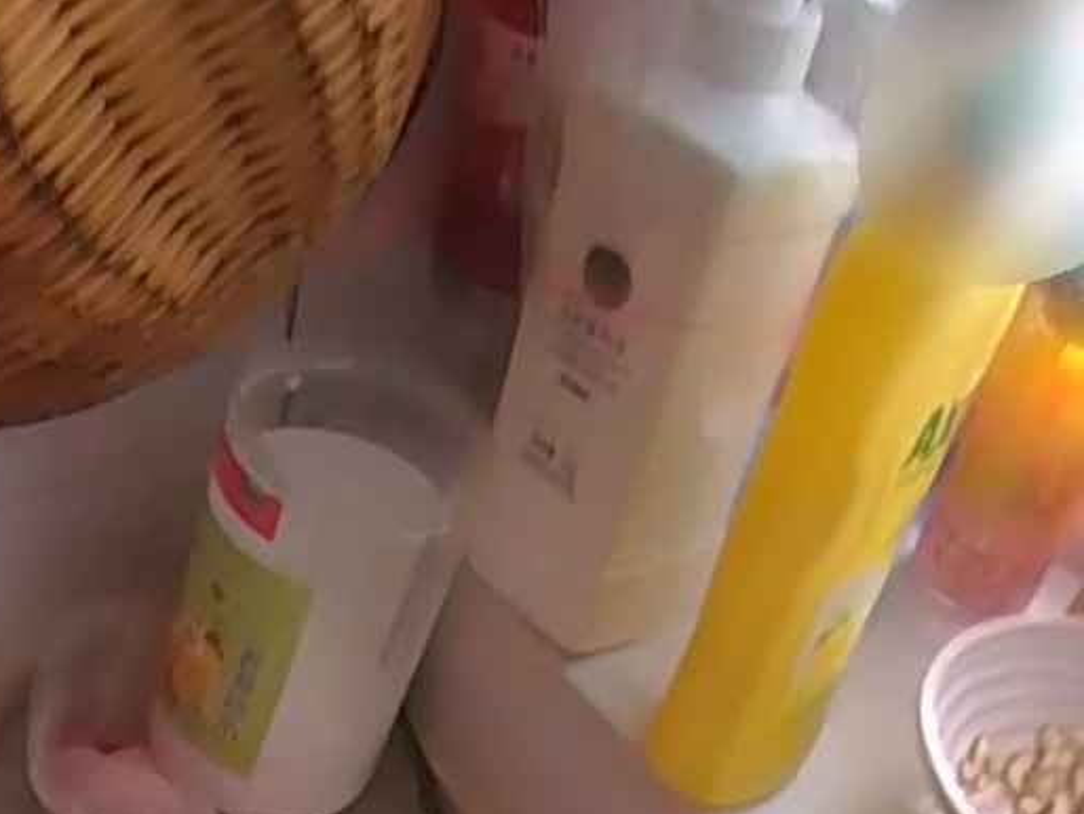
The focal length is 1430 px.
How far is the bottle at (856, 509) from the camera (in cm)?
45.5
